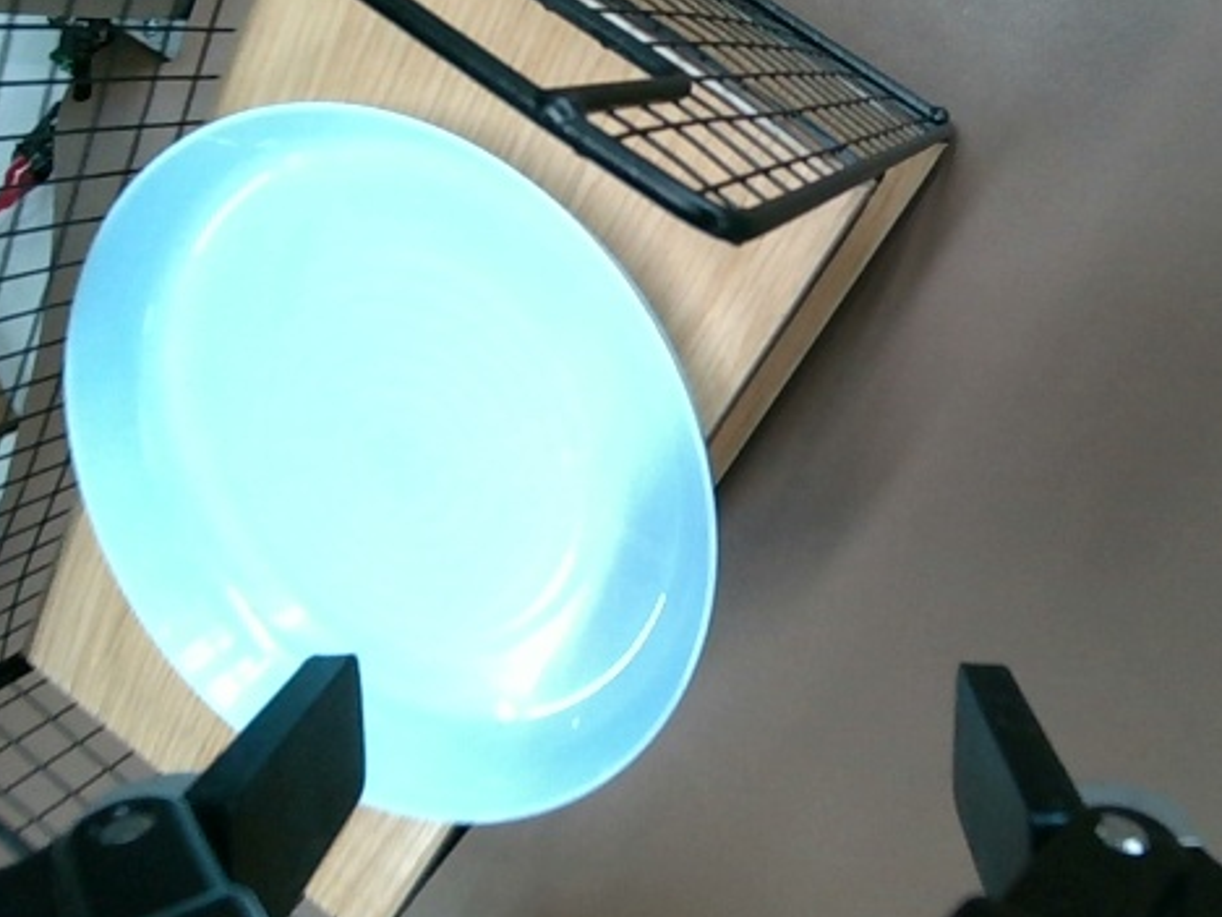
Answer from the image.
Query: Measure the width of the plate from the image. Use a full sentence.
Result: In reality, the plate is 18.4 cm wide.
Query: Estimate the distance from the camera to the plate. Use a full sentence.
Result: Looking through the camera, the plate is about 26.0 cm away.
